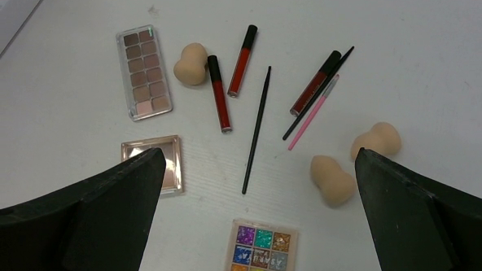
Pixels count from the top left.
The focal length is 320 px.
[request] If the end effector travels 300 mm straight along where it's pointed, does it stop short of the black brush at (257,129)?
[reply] no
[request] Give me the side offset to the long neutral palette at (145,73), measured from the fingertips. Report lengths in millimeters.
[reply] left by 146 mm
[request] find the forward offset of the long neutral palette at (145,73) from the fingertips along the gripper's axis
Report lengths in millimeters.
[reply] about 222 mm
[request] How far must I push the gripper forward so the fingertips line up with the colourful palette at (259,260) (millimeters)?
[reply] about 17 mm
